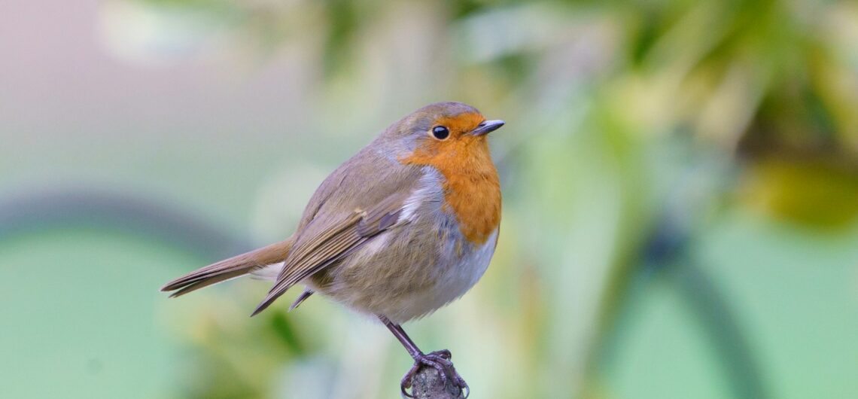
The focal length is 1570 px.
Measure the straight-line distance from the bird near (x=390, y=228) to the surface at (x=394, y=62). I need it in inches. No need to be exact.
approximately 5 inches
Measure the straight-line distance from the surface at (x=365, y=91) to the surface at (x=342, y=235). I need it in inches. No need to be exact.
approximately 4 inches
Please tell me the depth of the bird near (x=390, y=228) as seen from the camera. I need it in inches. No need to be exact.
approximately 21 inches
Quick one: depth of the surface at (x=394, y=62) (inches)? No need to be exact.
approximately 26 inches
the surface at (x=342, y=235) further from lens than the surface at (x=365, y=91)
no
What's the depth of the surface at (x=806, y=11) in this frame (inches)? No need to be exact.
approximately 21 inches
